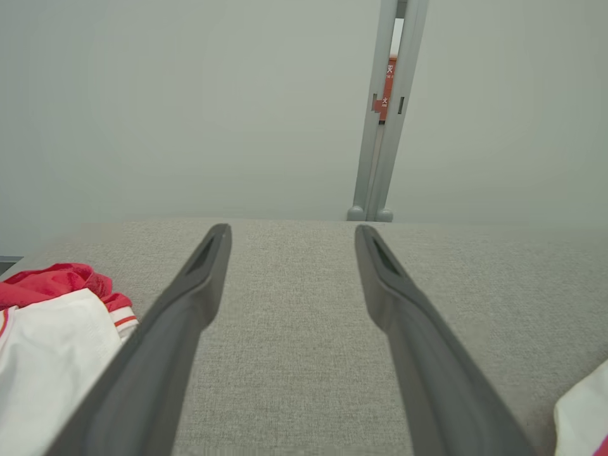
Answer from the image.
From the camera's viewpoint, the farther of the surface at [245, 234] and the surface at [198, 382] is the surface at [245, 234].
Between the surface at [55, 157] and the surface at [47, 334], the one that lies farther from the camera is the surface at [55, 157].
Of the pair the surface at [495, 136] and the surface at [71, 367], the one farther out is the surface at [495, 136].
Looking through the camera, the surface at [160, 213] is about 74.5 cm away.
